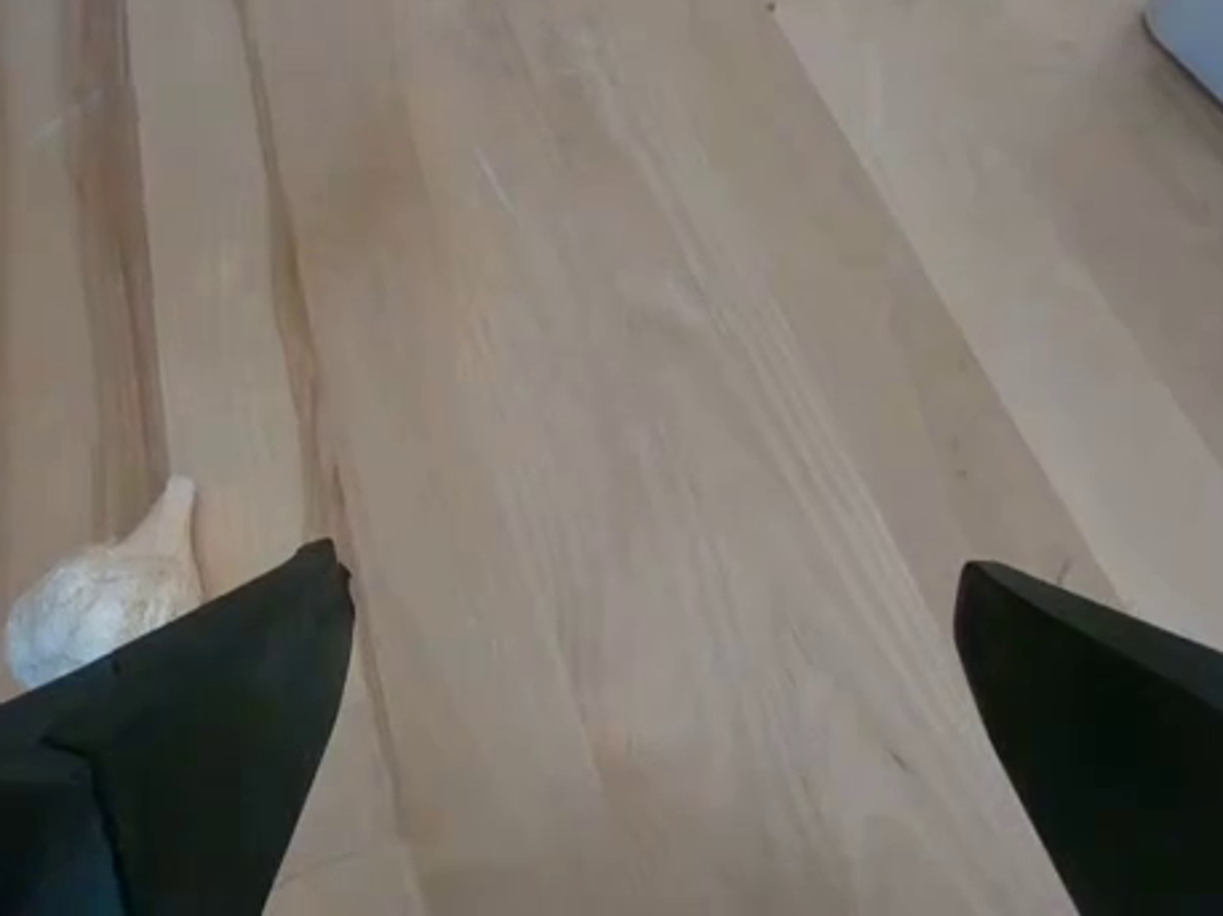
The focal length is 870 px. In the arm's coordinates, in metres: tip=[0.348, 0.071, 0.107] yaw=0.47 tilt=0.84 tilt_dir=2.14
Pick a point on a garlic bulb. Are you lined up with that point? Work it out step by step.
Garlic bulb: at (100, 610)
Going straight down, the gripper lands at: (679, 729)
Error right in the image ≈ -0.130 m
Error up in the image ≈ 0.021 m
Image right, in the arm's axes = (cos(yaw), sin(yaw)) = (cos(0.47), sin(0.47)) = (0.892, 0.453)
Image up, in the arm's axes = (-sin(yaw), cos(yaw)) = (-0.453, 0.892)
Move = error right × image right + error up × image up = -0.130 × (0.892, 0.453) + 0.021 × (-0.453, 0.892) = (-0.125, -0.040) m
Target = tip + move = (0.348, 0.071) + (-0.125, -0.040) = (0.223, 0.031) m
Length of the move = √((-0.125)² + (-0.040)²) = 0.131 m
Lined up (within 0.02 m)? 0.131 ≥ 0.02, so no
